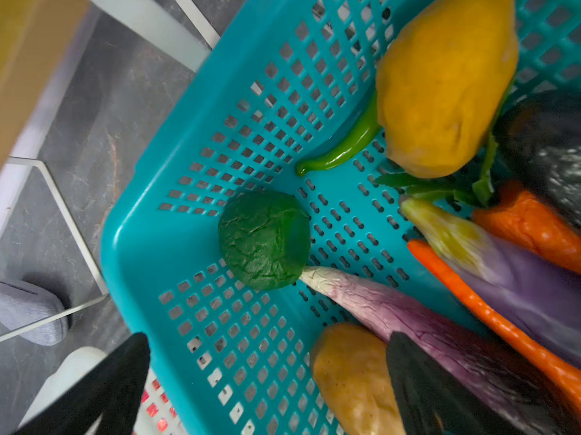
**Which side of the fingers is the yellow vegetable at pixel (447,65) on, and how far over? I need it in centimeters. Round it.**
8 centimetres right

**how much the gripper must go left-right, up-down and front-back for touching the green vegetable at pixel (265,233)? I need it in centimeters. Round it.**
0 centimetres right, then 0 centimetres up, then 7 centimetres forward

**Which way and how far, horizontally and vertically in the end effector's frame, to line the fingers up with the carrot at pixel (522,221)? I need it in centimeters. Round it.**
13 centimetres right, then 2 centimetres up

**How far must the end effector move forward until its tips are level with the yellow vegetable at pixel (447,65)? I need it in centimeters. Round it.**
About 6 centimetres

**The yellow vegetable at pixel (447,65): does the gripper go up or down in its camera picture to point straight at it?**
Up

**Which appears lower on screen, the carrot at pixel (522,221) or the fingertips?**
The fingertips

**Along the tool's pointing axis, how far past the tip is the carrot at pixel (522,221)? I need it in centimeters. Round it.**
About 5 centimetres

